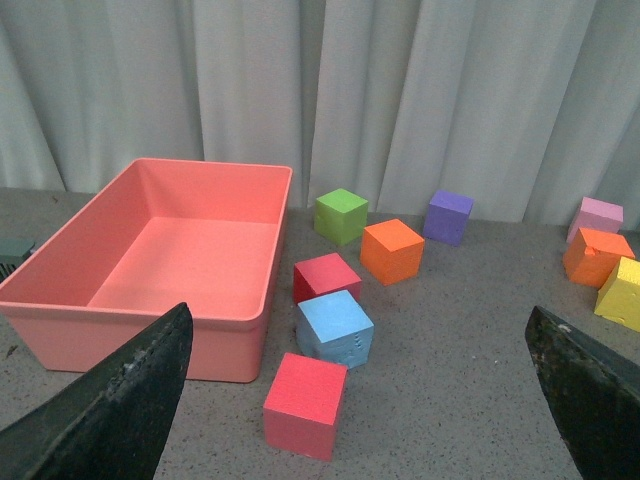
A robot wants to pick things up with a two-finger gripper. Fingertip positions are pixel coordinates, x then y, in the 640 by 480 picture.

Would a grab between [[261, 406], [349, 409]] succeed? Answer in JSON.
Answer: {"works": true}

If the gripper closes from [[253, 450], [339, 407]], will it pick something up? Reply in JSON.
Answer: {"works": false, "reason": "finger_hits_object"}

